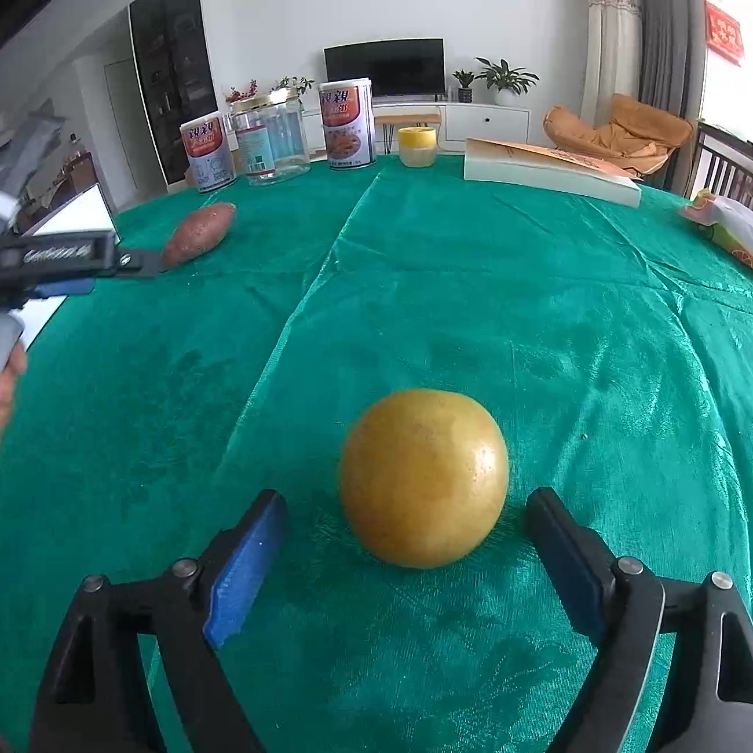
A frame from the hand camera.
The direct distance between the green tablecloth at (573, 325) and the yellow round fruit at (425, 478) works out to 0.138 metres.
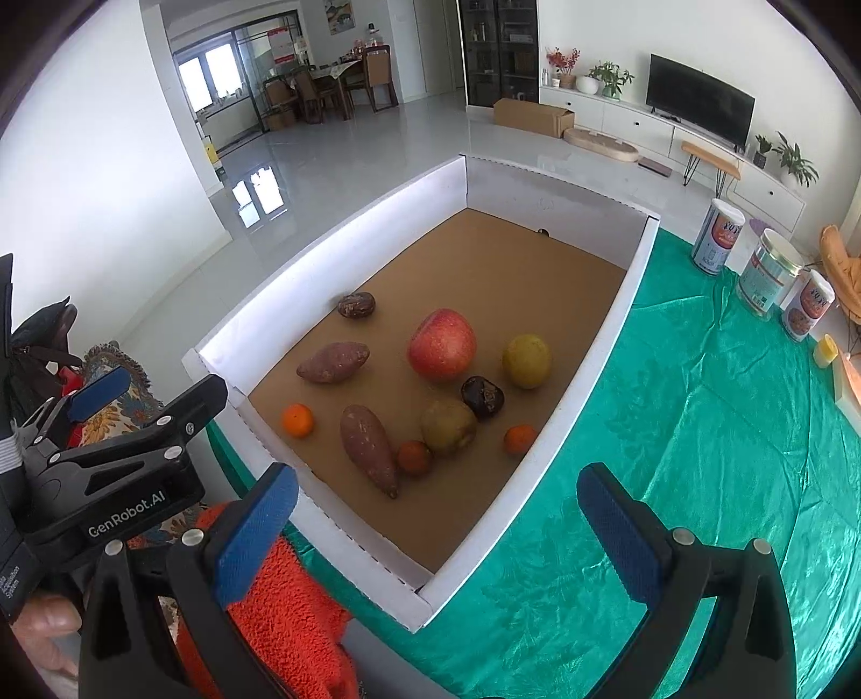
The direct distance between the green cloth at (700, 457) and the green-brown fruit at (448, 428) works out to 0.261 metres.
